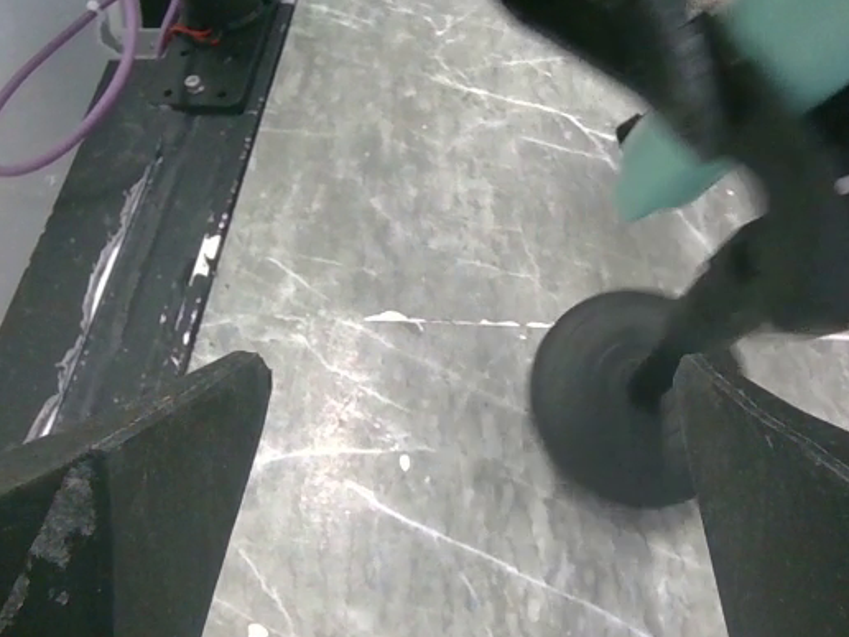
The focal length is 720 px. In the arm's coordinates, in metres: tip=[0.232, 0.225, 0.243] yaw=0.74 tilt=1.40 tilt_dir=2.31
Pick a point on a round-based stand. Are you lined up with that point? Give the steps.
Round-based stand: pixel (604, 395)
Spot straight below the gripper: (497, 563)
Offset right in the picture ≈ 0.056 m
Offset up in the picture ≈ 0.075 m
Picture right, in the arm's axes = (cos(yaw), sin(yaw)) = (cos(0.74), sin(0.74)) = (0.738, 0.674)
Picture up, in the arm's axes = (-sin(yaw), cos(yaw)) = (-0.674, 0.738)
Move = offset right · picture right + offset up · picture up = 0.056 · (0.738, 0.674) + 0.075 · (-0.674, 0.738) = (-0.009, 0.093) m
Target = tip + move = (0.232, 0.225) + (-0.009, 0.093) = (0.223, 0.318) m
Length of the move = √((-0.009)² + 0.093²) = 0.093 m
Lined up (within 0.02 m)? 0.093 ≥ 0.02, so no
